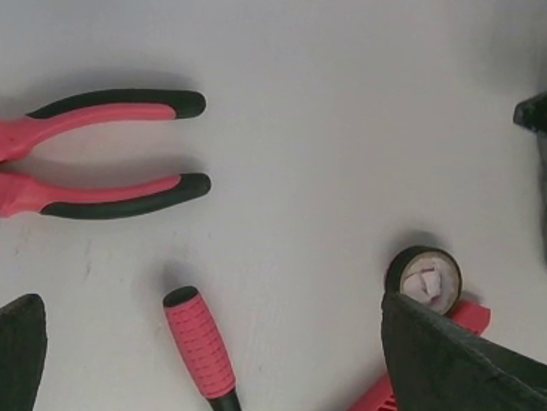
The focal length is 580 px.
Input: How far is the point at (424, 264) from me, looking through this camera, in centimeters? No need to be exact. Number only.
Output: 33
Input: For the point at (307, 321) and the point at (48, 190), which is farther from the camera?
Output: point at (307, 321)
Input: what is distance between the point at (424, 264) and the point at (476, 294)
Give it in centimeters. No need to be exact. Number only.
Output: 5
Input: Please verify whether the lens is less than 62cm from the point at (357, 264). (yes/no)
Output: yes
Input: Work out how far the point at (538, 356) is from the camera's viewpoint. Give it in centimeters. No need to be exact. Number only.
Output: 37
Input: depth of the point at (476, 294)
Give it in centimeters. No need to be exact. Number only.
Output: 35
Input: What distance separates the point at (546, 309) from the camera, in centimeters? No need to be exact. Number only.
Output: 37
